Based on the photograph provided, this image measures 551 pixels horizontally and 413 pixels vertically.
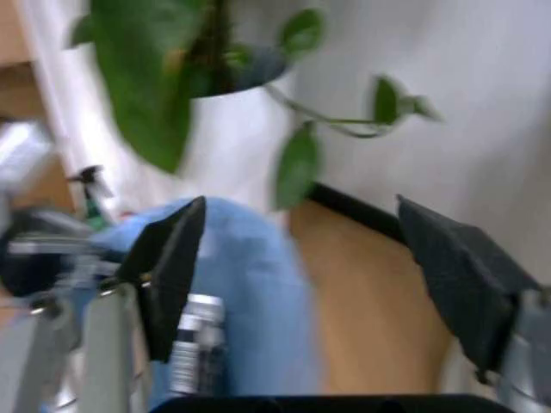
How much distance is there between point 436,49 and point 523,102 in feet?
0.638

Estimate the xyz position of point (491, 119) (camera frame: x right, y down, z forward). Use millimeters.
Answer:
(500, -150, 617)

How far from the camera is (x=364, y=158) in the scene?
0.848 meters

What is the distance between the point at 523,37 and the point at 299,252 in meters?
0.624

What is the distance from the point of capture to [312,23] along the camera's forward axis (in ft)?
1.364

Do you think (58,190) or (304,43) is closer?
(304,43)

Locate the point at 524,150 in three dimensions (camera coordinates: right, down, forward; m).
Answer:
(0.559, -0.094, 0.598)

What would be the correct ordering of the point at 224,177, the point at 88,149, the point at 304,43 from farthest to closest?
1. the point at 88,149
2. the point at 224,177
3. the point at 304,43

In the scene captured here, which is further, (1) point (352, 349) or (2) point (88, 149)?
(2) point (88, 149)

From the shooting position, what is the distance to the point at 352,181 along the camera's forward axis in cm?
89.9

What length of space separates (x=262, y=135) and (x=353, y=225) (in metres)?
0.486

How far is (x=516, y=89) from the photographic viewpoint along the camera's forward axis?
573mm

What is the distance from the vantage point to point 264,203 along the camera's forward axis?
614 millimetres

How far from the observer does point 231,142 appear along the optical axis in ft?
1.653

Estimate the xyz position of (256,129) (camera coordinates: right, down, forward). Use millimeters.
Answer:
(-31, -111, 526)

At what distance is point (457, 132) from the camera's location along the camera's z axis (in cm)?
66.7

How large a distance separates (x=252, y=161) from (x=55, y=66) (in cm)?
59.2

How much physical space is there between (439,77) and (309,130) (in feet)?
1.515

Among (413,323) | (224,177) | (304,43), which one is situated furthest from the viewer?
(413,323)

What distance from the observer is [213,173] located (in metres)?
0.519

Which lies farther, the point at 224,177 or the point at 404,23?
the point at 404,23

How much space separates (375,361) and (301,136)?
434 millimetres

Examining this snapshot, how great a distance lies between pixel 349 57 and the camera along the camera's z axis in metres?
0.775
